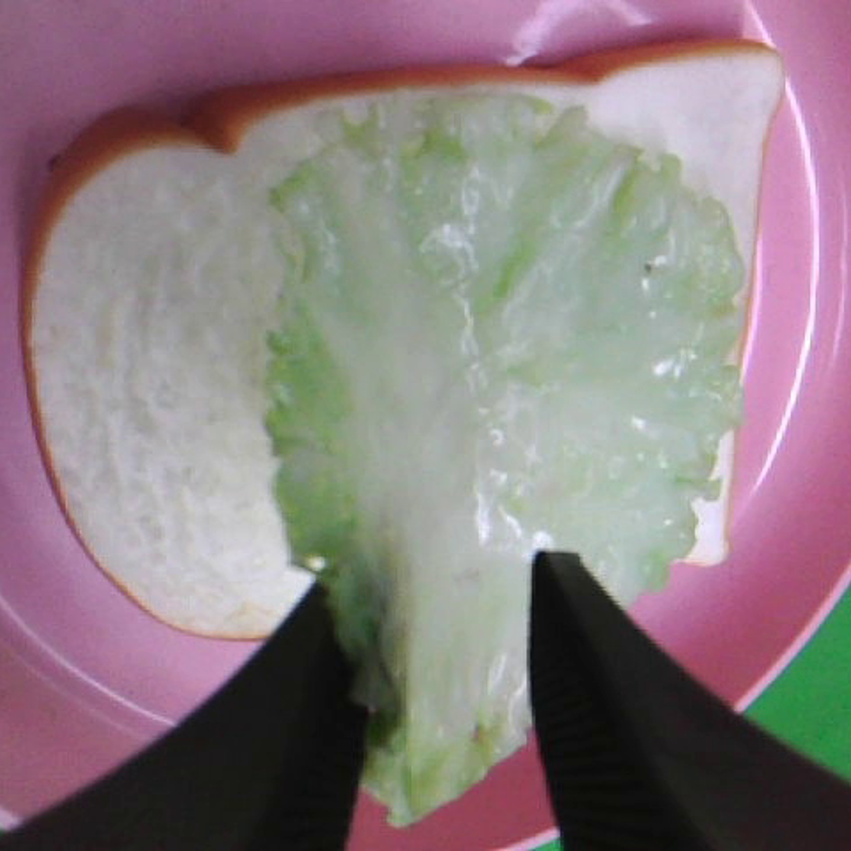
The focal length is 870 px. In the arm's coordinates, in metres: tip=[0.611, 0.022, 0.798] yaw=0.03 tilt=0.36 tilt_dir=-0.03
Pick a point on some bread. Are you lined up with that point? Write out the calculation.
Bread: at (132, 445)
Going straight down, the gripper lands at: (446, 616)
Error right in the image ≈ -0.038 m
Error up in the image ≈ 0.013 m
Image right, in the arm's axes = (cos(yaw), sin(yaw)) = (cos(0.03), sin(0.03)) = (1.000, 0.030)
Image up, in the arm's axes = (-sin(yaw), cos(yaw)) = (-0.030, 1.000)
Move = error right * image right + error up * image up = -0.038 * (1.000, 0.030) + 0.013 * (-0.030, 1.000) = (-0.038, 0.012) m
Goal = tip + move = (0.611, 0.022) + (-0.038, 0.012) = (0.573, 0.034) m
Length of the move = sqrt((-0.038)^2 + 0.012^2) = 0.040 m
Lined up (within 0.02 m)? 0.040 >= 0.02, so no
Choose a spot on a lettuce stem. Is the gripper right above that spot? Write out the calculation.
Lettuce stem: at (433, 656)
Going straight down, the gripper lands at: (446, 616)
Error right in the image ≈ -0.007 m
Error up in the image ≈ 0.006 m (measured in the arm's xy plane; from this camera angle, the point appears below the landing spot)
Image right, in the arm's axes = (cos(yaw), sin(yaw)) = (cos(0.03), sin(0.03)) = (1.000, 0.030)
Image up, in the arm's axes = (-sin(yaw), cos(yaw)) = (-0.030, 1.000)
Move = error right * image right + error up * image up = -0.007 * (1.000, 0.030) + 0.006 * (-0.030, 1.000) = (-0.007, 0.006) m
Goal = tip + move = (0.611, 0.022) + (-0.007, 0.006) = (0.604, 0.028) m
Length of the move = sqrt((-0.007)^2 + 0.006^2) = 0.009 m
Lined up (within 0.02 m)? 0.009 < 0.02, so yes
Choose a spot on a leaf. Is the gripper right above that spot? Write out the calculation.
Leaf: at (502, 355)
Going straight down, the gripper lands at: (446, 616)
Error right in the image ≈ 0.010 m
Error up in the image ≈ 0.036 m
Image right, in the arm's axes = (cos(yaw), sin(yaw)) = (cos(0.03), sin(0.03)) = (1.000, 0.030)
Image up, in the arm's axes = (-sin(yaw), cos(yaw)) = (-0.030, 1.000)
Move = error right * image right + error up * image up = 0.010 * (1.000, 0.030) + 0.036 * (-0.030, 1.000) = (0.009, 0.036) m
Goal = tip + move = (0.611, 0.022) + (0.009, 0.036) = (0.620, 0.058) m
Length of the move = sqrt(0.009^2 + 0.036^2) = 0.037 m
Lined up (within 0.02 m)? 0.037 >= 0.02, so no
